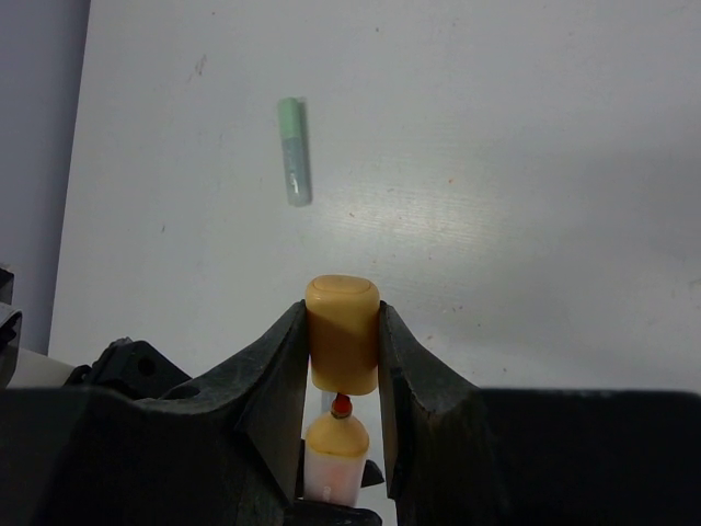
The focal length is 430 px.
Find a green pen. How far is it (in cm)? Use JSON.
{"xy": [298, 183], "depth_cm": 47.0}
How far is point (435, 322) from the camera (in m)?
0.413
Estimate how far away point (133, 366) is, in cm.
16.5
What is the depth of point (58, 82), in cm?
65.6
